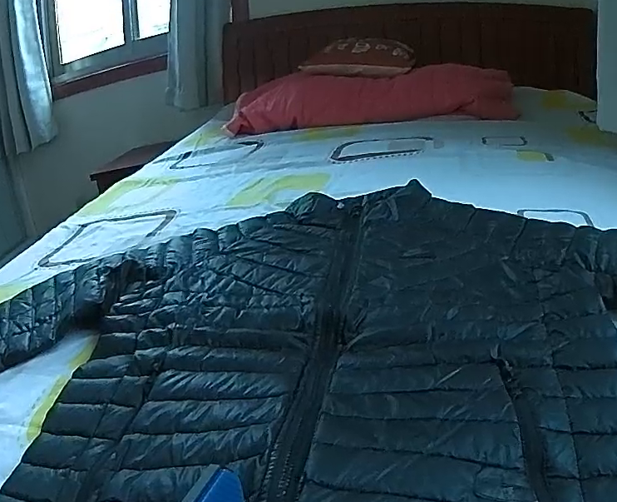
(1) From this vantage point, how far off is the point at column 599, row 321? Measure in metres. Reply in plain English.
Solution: It's about 0.37 metres away.
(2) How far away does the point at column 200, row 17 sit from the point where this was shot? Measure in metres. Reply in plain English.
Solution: 1.95 metres, roughly.
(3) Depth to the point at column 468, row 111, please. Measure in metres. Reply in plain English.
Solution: The depth is 1.44 metres.
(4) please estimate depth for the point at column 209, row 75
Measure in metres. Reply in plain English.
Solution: Its depth is about 2.06 metres.
